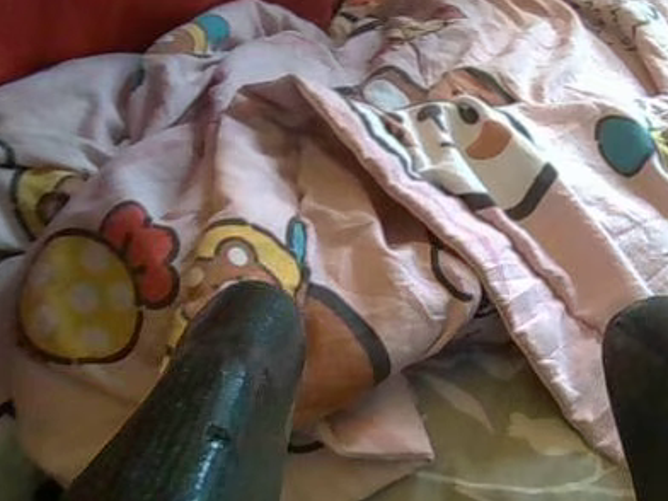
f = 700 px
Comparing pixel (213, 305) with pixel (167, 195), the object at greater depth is pixel (167, 195).
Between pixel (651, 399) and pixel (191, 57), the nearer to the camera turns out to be pixel (651, 399).
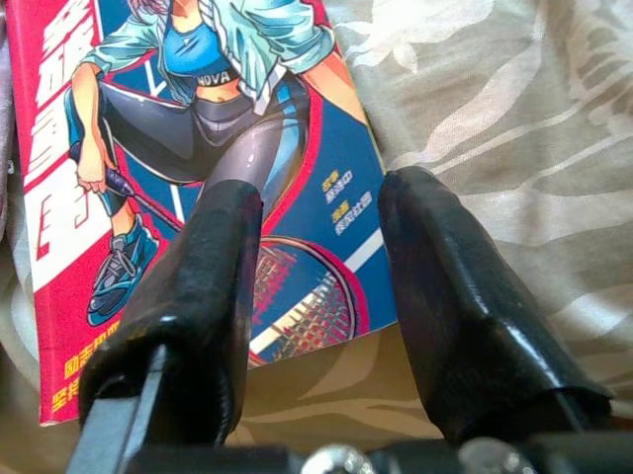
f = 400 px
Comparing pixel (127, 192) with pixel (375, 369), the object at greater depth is pixel (127, 192).
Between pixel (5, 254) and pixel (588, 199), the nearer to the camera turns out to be pixel (588, 199).
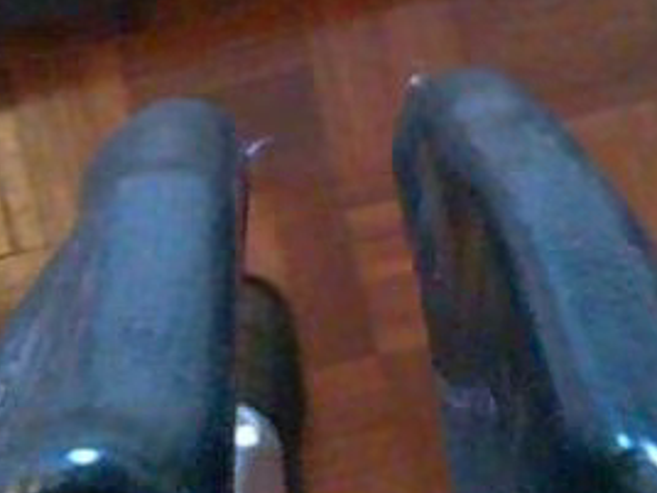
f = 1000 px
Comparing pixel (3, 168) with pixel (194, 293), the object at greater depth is pixel (3, 168).
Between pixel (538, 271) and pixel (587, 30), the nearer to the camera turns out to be pixel (538, 271).
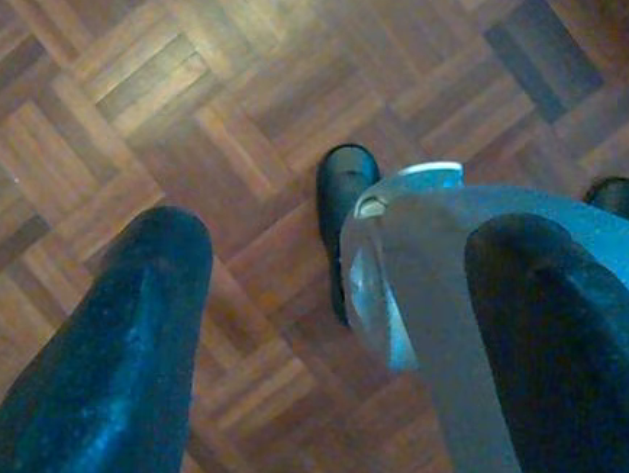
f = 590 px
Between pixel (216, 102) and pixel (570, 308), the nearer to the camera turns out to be pixel (570, 308).
